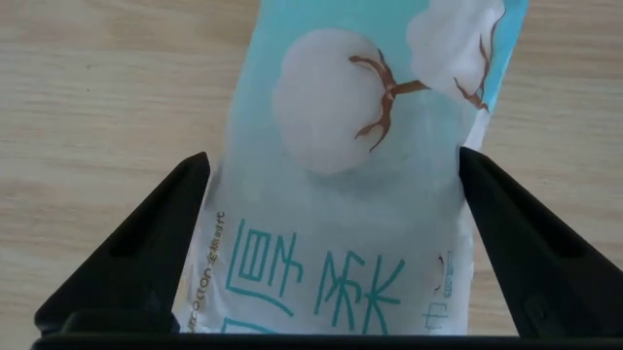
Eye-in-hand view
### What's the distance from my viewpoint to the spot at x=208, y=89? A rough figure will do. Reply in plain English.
Roughly 19cm from the viewpoint.

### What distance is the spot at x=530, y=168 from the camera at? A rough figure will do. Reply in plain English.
Looks like 18cm.

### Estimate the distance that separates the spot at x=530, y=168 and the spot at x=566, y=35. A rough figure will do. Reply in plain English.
Approximately 9cm.

